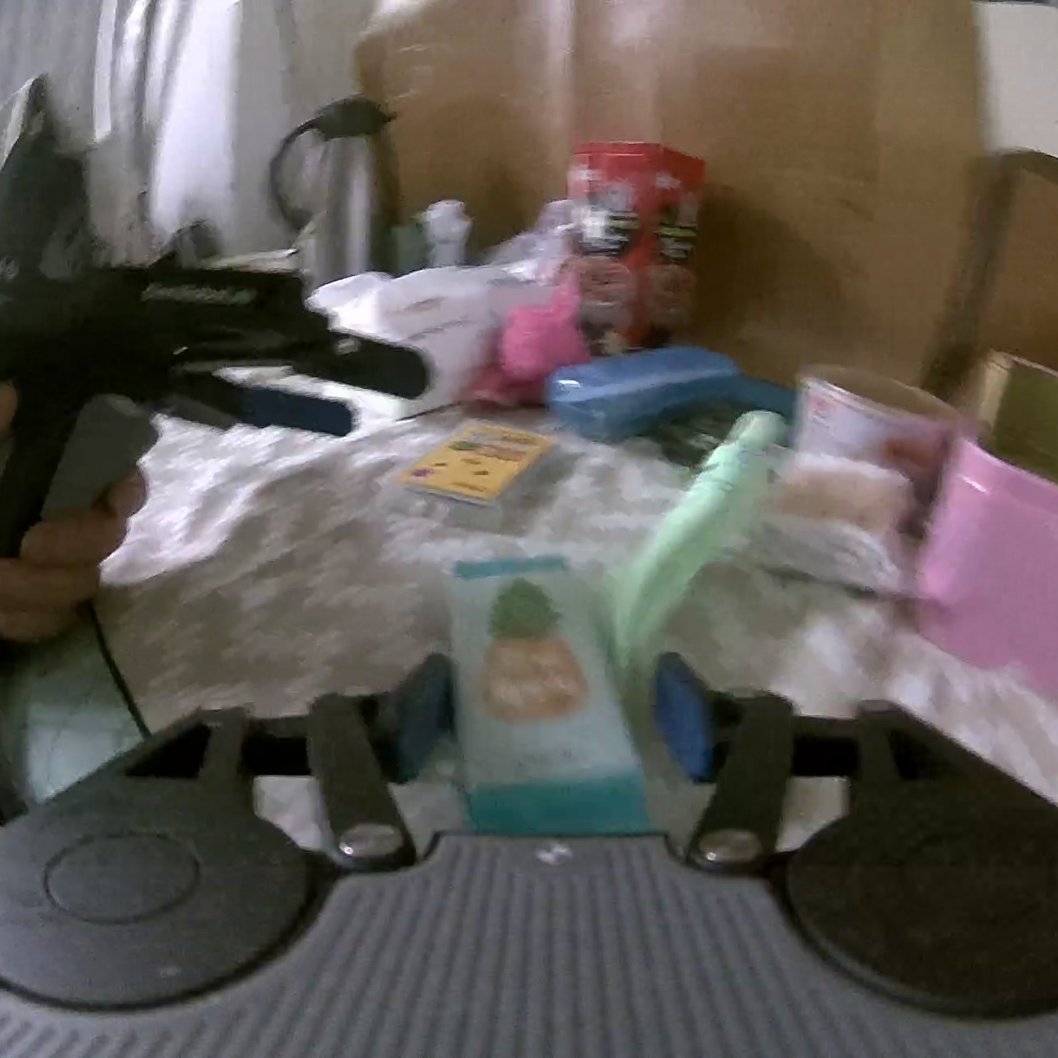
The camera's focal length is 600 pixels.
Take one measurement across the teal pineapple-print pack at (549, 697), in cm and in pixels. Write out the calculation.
Physical size ≈ 3.3 cm
Opposite edges: (457, 709), (615, 689)
Size in pixels = √((615 - 457)² + (709 - 689)²) = 159 px
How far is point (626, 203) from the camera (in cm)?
44.7
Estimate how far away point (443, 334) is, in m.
0.338
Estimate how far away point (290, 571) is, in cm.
20.6
